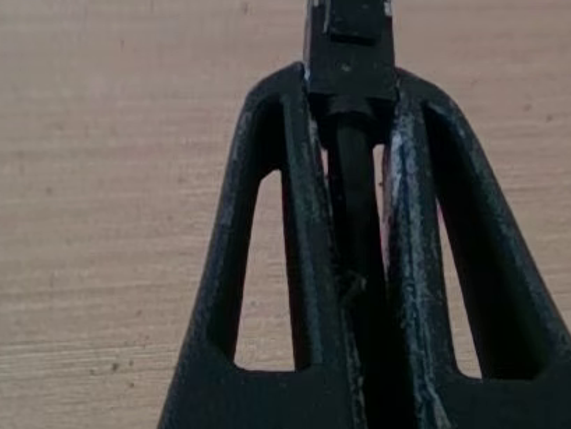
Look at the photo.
[INFO] camera-to-spot at (129, 415) distance (m): 0.267
[INFO] sensor-to-spot at (274, 34) distance (m): 0.339
[INFO] estimated 3D distance, the spot at (534, 9) to the spot at (23, 172) (m): 0.206
[INFO] the spot at (191, 101) distance to camera (m): 0.321
[INFO] the spot at (23, 172) depth from viewpoint (m): 0.301
